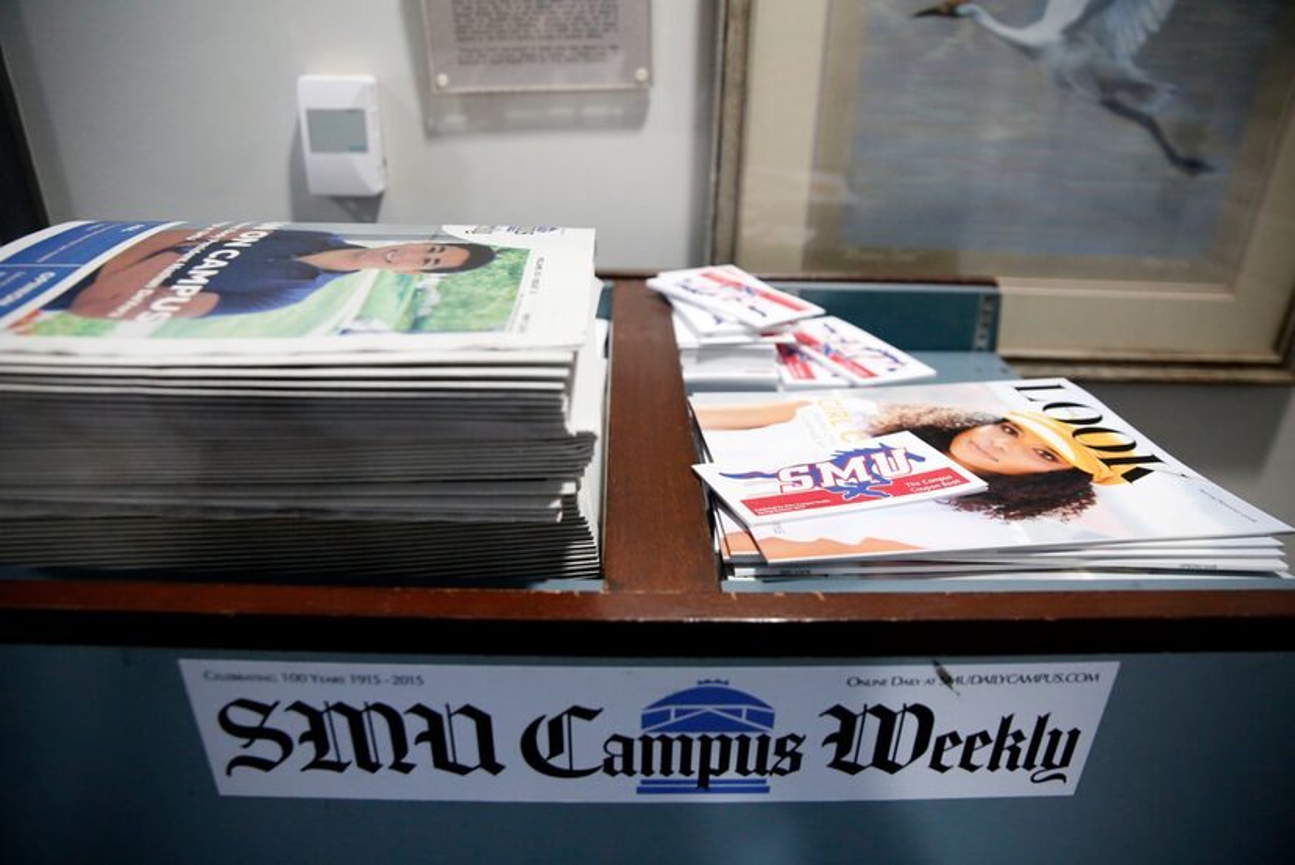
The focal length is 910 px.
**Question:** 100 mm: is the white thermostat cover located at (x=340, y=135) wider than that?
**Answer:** No

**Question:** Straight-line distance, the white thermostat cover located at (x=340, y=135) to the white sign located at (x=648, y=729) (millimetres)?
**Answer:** About 598 mm

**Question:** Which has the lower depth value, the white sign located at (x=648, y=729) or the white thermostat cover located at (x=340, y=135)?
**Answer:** The white sign

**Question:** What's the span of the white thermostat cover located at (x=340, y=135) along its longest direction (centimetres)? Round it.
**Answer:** About 11 cm

